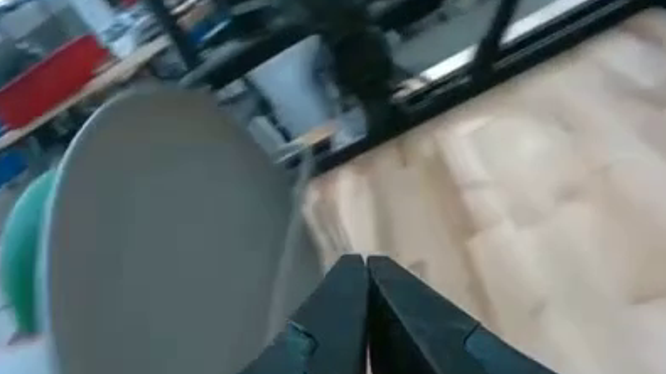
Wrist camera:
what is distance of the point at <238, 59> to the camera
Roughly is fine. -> 119 cm from the camera.
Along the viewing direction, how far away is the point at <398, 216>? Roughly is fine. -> It's 61 cm away.
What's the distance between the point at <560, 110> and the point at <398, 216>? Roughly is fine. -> approx 21 cm
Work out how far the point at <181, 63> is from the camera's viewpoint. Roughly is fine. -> The camera is 124 cm from the point at <181, 63>.
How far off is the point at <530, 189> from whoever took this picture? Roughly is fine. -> 53 cm.
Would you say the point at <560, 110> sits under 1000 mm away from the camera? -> yes
